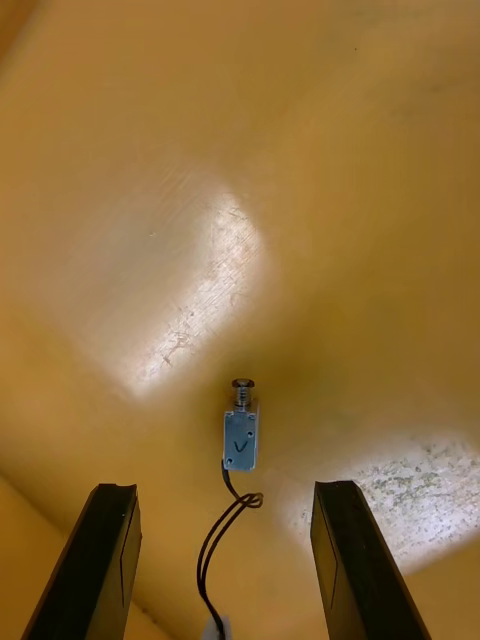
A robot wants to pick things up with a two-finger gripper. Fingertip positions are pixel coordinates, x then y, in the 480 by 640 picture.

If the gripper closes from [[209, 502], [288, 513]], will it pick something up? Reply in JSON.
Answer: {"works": false, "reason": "misses"}

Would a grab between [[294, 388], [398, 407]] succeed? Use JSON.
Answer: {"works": false, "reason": "misses"}

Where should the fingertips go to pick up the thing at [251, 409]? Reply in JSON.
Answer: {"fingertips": [[198, 411], [294, 421]]}

